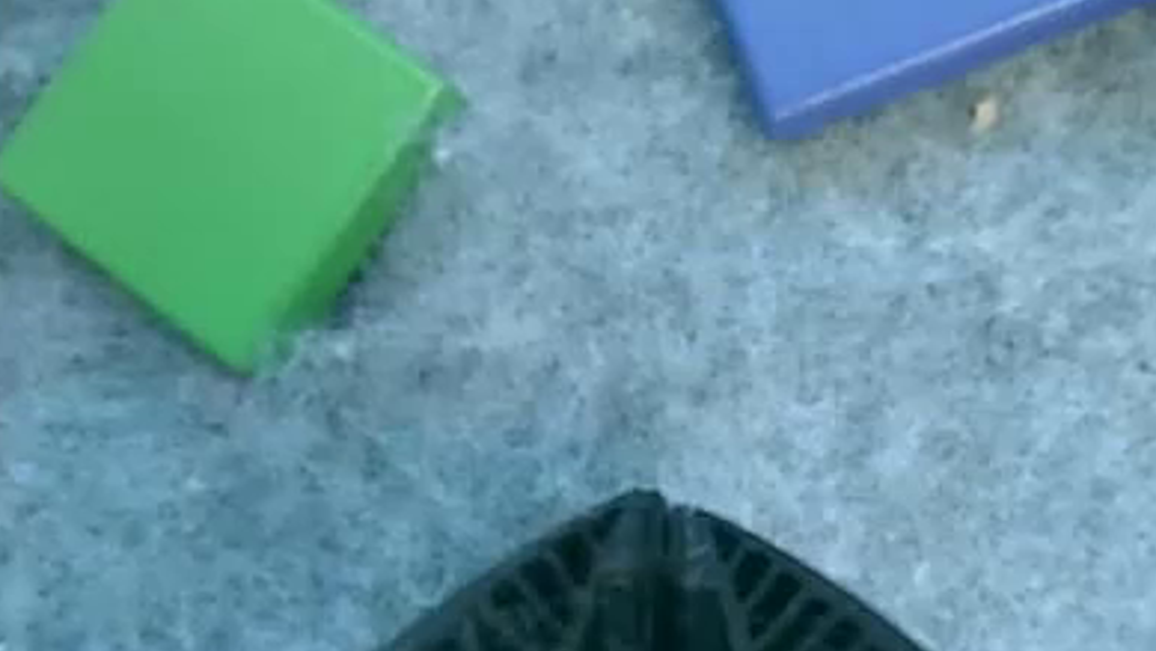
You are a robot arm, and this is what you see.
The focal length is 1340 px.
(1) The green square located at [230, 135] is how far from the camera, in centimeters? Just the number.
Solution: 13.3
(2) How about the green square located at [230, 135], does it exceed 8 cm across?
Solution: No
